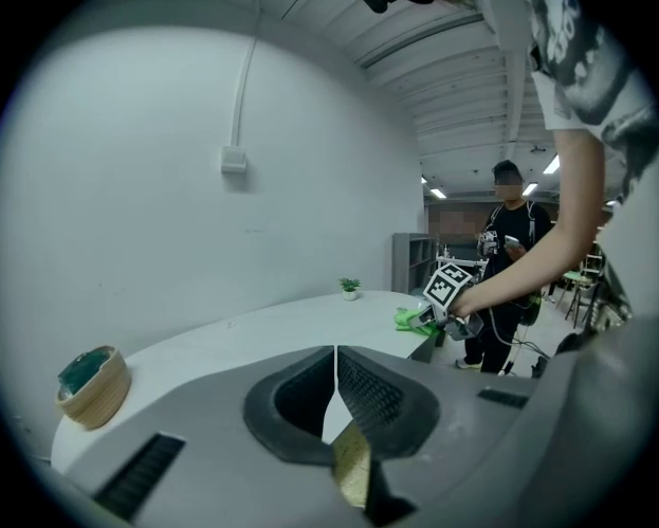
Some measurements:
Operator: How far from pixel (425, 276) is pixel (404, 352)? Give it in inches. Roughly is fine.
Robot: 59 inches
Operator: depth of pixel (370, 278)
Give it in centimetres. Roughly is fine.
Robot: 109 centimetres
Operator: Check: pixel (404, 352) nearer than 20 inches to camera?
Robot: Yes
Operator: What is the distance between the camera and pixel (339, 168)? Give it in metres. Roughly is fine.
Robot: 0.81 metres
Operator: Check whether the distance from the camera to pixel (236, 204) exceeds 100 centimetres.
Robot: No
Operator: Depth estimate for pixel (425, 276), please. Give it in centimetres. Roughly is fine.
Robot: 156 centimetres
